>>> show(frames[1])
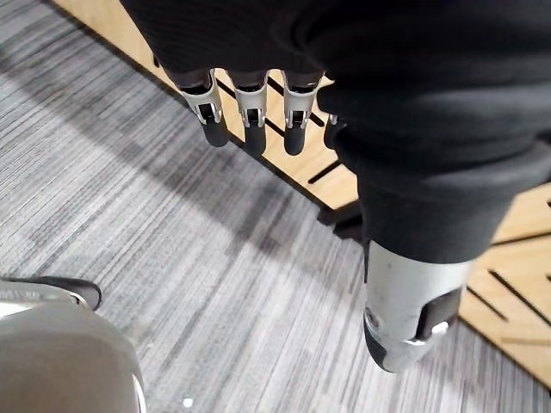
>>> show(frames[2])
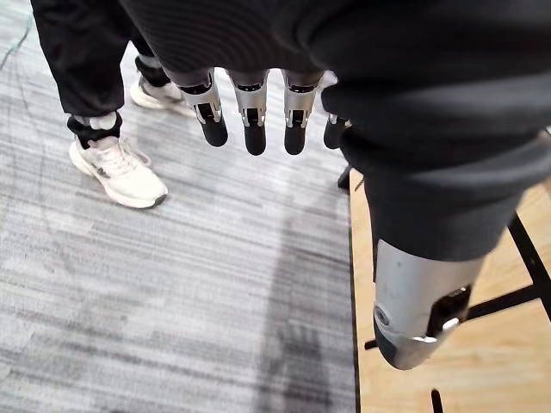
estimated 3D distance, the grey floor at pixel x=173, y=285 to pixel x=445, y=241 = 0.602 meters
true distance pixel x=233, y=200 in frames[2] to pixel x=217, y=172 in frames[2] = 0.105 meters
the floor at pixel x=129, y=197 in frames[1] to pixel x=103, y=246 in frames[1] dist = 0.118 meters
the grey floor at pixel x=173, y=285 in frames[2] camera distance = 0.579 meters
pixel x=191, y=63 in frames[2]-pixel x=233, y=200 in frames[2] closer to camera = Pixel x=191, y=63 in frames[2]
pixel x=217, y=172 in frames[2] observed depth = 0.781 meters
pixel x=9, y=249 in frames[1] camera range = 0.460 meters
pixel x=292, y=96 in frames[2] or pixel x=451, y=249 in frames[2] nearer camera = Pixel x=451, y=249 in frames[2]
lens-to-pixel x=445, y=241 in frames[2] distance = 0.075 meters
